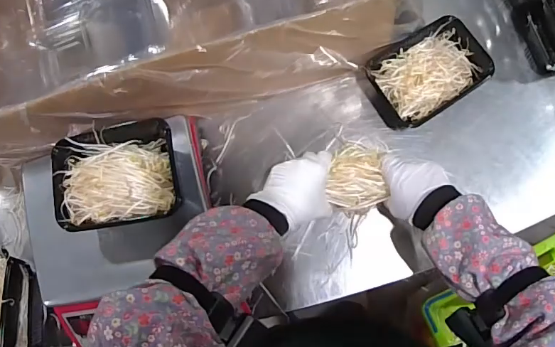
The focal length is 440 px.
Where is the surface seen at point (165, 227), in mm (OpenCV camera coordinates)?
(-148, 74, 564)

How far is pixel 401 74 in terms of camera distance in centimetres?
61.5

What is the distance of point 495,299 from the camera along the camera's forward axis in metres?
0.40

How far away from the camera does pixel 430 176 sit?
0.54 m

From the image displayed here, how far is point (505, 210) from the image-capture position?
1.965ft

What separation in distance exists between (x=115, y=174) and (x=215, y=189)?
20.1 centimetres

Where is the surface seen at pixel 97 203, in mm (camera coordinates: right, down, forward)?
(-230, 46, 526)

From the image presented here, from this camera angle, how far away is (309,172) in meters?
0.56

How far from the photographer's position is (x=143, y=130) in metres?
0.55

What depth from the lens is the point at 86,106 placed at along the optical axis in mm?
550

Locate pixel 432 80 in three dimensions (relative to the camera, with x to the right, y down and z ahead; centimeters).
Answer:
(23.0, -13.5, 60.8)

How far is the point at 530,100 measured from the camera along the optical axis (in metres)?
0.63

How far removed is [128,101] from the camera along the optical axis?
55.1cm

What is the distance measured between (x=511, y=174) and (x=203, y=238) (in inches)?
18.58
